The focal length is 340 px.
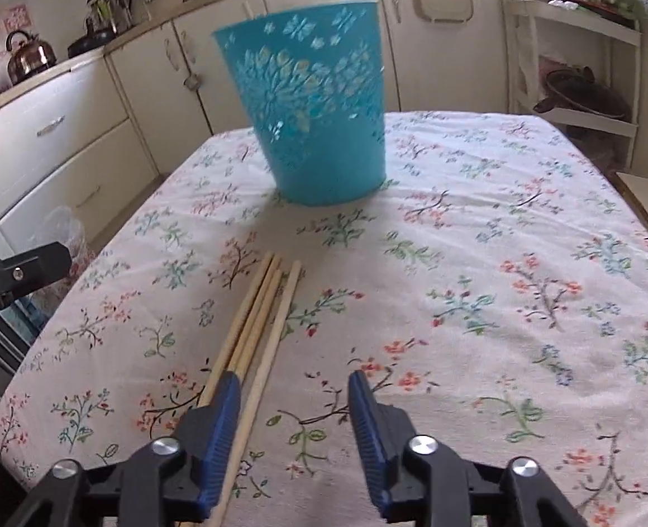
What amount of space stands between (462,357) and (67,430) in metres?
0.226

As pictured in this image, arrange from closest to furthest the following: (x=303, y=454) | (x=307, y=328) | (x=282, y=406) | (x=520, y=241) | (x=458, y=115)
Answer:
(x=303, y=454)
(x=282, y=406)
(x=307, y=328)
(x=520, y=241)
(x=458, y=115)

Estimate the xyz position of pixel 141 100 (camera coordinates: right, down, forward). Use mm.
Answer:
(-756, -721, 1205)

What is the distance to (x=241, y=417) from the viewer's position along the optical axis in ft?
0.484

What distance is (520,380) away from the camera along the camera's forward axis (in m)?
0.135

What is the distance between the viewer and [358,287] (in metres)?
0.203

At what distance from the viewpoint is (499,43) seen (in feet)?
2.612

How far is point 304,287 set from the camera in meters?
0.212

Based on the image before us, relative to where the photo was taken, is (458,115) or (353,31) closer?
(353,31)

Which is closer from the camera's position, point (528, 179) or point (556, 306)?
point (556, 306)

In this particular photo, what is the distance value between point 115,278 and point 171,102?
48.77 inches

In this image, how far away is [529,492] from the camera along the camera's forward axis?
0.055m

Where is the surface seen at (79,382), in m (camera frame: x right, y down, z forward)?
(-0.160, 0.075, 0.173)

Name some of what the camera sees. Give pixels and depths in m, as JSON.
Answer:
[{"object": "teal perforated basket", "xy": [313, 107], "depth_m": 0.222}, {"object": "floral tablecloth", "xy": [518, 269], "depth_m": 0.190}]

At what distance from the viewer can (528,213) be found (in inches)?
9.09

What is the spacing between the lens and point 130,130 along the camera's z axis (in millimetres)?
1276

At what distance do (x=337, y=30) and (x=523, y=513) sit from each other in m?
0.247

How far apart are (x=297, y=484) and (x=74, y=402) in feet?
0.503
